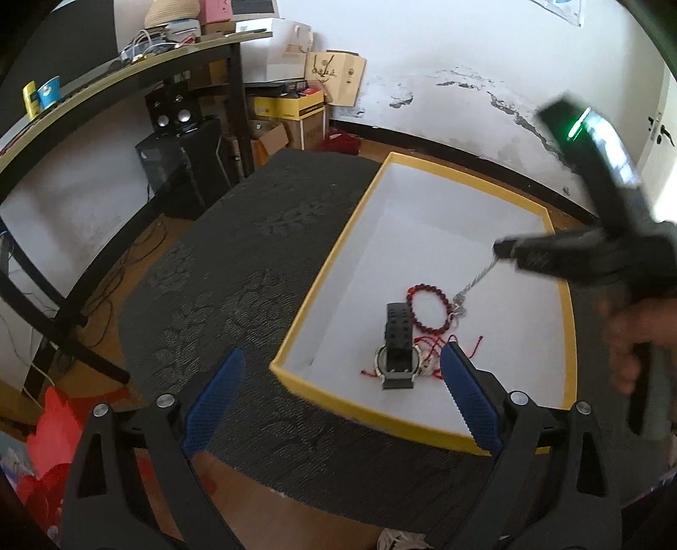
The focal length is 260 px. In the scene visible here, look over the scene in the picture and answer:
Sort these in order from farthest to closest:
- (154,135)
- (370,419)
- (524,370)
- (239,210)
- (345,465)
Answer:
1. (154,135)
2. (239,210)
3. (524,370)
4. (345,465)
5. (370,419)

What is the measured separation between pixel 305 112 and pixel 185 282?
1.110 metres

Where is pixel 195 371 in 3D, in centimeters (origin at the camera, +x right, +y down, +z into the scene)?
(-15.8, 10.8, 24.0)

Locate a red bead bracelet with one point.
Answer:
(428, 309)

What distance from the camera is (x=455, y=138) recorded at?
132.5 cm

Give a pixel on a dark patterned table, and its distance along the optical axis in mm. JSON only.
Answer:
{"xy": [237, 296], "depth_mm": 303}

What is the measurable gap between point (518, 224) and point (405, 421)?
327 millimetres

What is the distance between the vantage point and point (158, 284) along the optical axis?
307mm

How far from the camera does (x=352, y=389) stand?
0.782ft

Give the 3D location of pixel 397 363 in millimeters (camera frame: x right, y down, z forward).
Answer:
(48, 74, 202)

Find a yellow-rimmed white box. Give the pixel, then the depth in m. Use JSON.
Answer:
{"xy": [339, 250], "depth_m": 0.222}

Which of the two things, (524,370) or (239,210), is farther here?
(239,210)

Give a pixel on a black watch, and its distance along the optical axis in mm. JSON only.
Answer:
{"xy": [397, 351], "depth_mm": 203}

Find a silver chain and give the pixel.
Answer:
[459,298]

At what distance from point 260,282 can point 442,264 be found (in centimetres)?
24.4

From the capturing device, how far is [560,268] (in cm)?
10.0

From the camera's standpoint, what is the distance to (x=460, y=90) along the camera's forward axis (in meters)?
1.083

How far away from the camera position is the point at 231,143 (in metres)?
0.917

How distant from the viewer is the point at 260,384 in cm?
24.0

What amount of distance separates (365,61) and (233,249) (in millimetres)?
1485

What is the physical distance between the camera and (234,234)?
367 mm

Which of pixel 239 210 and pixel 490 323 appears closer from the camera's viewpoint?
pixel 490 323
